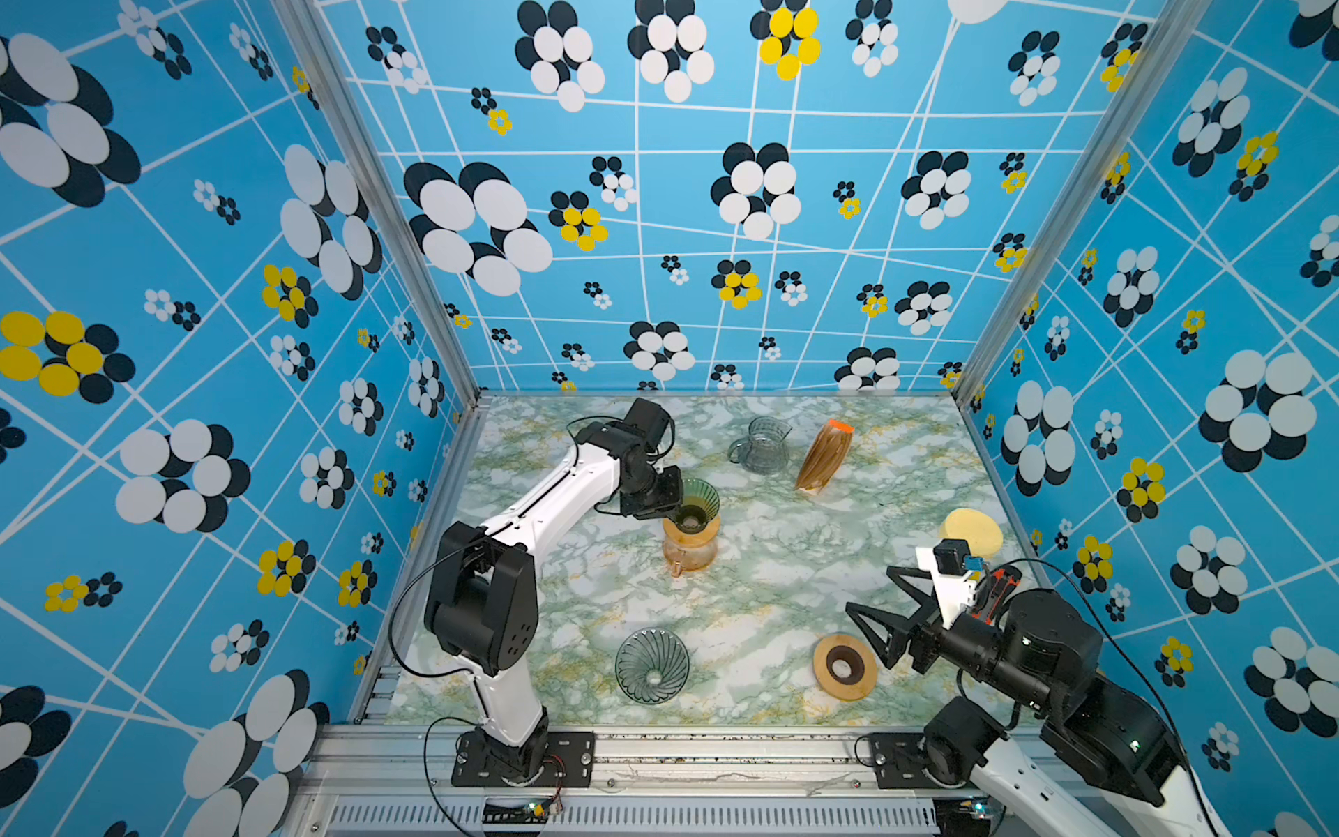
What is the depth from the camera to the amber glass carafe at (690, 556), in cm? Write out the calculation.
Actual size ~ 9.8 cm
Edges: (664, 556), (716, 556)
Size in the image = 716 - 664 = 52 px
Focal length ~ 510 px
Distance = focal length * actual size / size in the image = 510 * 9.8 / 52 = 96.1 cm
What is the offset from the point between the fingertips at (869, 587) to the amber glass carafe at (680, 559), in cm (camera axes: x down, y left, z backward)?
3.5, 24.3, -30.5
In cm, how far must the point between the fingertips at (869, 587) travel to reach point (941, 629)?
10.3
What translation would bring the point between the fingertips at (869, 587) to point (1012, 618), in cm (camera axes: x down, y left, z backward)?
-2.1, -7.2, 17.2
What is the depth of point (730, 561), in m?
0.958
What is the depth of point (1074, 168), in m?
0.865
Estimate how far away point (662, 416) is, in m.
0.745
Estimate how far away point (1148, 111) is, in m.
0.768
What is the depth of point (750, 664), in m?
0.845
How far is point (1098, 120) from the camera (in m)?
0.812
